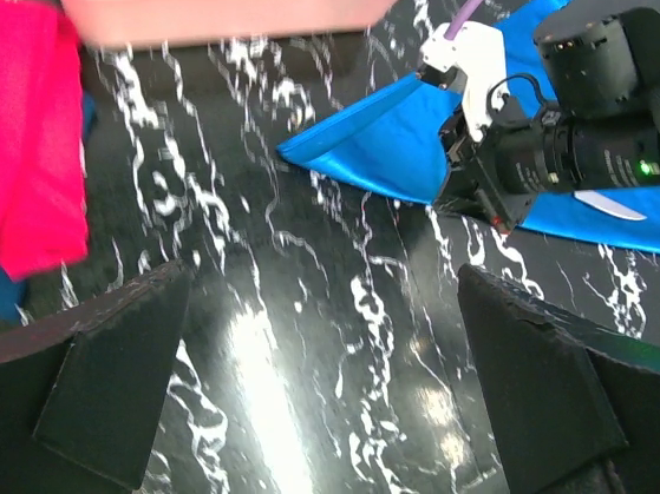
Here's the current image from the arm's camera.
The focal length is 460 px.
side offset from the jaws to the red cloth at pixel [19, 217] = 20.6 centimetres left
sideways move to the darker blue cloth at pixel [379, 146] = 4.5 centimetres right
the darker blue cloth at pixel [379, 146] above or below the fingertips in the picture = above
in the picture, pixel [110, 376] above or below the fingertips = below
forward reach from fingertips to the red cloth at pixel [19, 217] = 11.1 centimetres
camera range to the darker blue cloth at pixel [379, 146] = 43.3 centimetres
